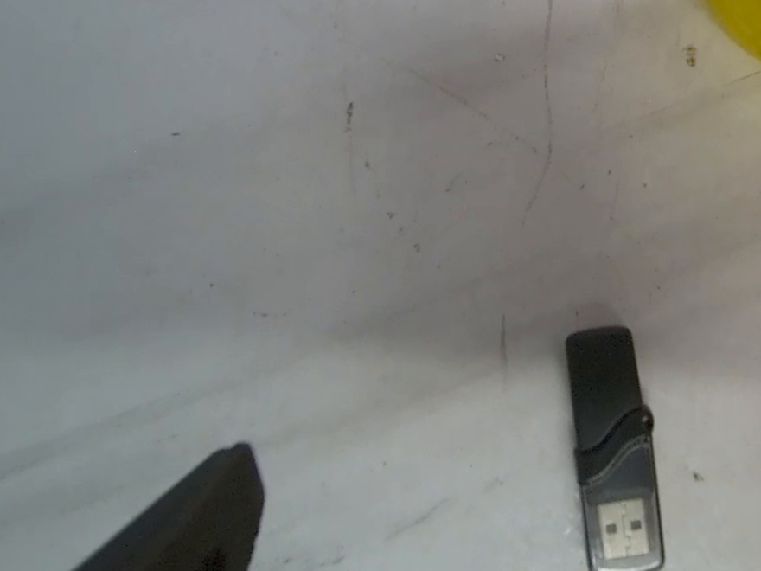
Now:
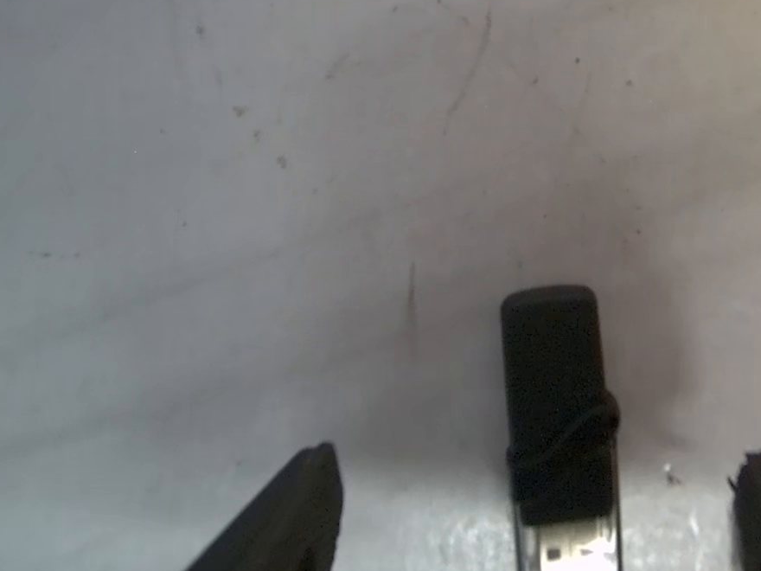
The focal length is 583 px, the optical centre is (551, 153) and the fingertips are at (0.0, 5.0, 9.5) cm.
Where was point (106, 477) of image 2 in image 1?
[295, 475]
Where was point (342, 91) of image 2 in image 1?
[456, 199]
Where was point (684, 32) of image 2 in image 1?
[680, 149]
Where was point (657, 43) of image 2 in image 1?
[663, 158]
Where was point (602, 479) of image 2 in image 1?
[641, 469]
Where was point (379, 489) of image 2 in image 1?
[482, 483]
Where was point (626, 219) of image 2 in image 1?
[649, 279]
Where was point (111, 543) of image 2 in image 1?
[295, 526]
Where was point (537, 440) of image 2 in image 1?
[591, 439]
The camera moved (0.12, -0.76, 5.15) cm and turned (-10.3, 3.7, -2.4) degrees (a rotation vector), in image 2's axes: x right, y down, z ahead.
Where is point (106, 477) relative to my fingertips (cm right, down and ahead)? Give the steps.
In image 1: (295, 475)
Lens distortion: small
Corrected for the turn = (295, 475) rotated by (10.3, -3.7, 2.4) degrees = (260, 346)
Parallax in x = 260 - 106 = 154 px
Pixels from centre = 260 - 551 = -291 px
Depth = (focal length · move right - pixels from centre · move ahead) / parallax = (583 · 0.12 - (-291) · 5.15) / 154 = (69.96 - (-1498.65)) / 154 = 1568.61 / 154 = 10.2 cm
Right of the camera ≈ -7.8 cm
Down from the camera ≈ 5.3 cm
From the fingertips = (right, down, depth) - fingertips = (-7.8, 5.3, 10.2) - (0.0, 5.0, 9.5) = (-7.8, 0.3, 0.7) cm
Is that point where the fingertips would close? no
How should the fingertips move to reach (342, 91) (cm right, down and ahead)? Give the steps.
In image 1: (456, 199)
Lens distortion: small
Corrected for the turn = (456, 199) rotated by (10.3, -3.7, 2.4) degrees = (417, 89)
Parallax in x = 417 - 342 = 75 px
Pixels from centre = 417 - 551 = -134 px
Depth = (focal length · move right - pixels from centre · move ahead) / parallax = (583 · 0.12 - (-134) · 5.15) / 75 = (69.96 - (-690.1)) / 75 = 760.06 / 75 = 10.1 cm
Right of the camera = (x - centre x) · depth / focal length = (342 - 551) · 10.1 / 583 = -3.6 cm
Down from the camera = (y - centre y) · depth / focal length = (91 - 153) · 10.1 / 583 = -1.1 cm
From the fingertips = (right, down, depth) - fingertips = (-3.6, -1.1, 10.1) - (0.0, 5.0, 9.5) = (-3.6, -6.1, 0.6) cm
Is that point where the fingertips would close? no
